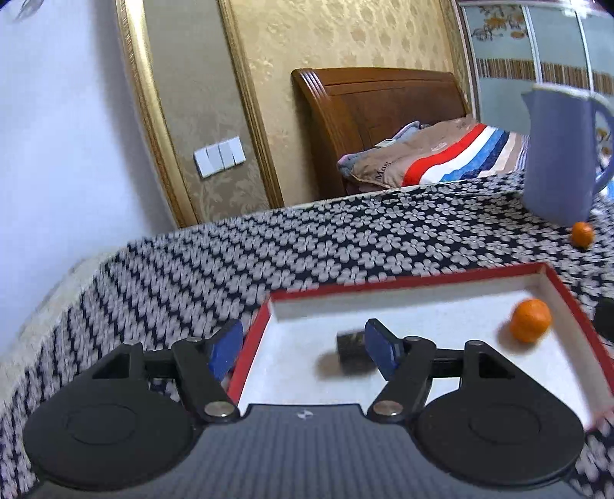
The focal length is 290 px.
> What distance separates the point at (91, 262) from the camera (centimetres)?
Around 59.9 cm
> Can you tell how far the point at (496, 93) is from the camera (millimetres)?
Around 2352 mm
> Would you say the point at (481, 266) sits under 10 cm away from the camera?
Nope
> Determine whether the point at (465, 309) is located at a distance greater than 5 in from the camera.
Yep
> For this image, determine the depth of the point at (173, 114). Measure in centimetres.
Around 75.9 cm
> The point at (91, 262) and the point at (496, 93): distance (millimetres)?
Around 3778 mm
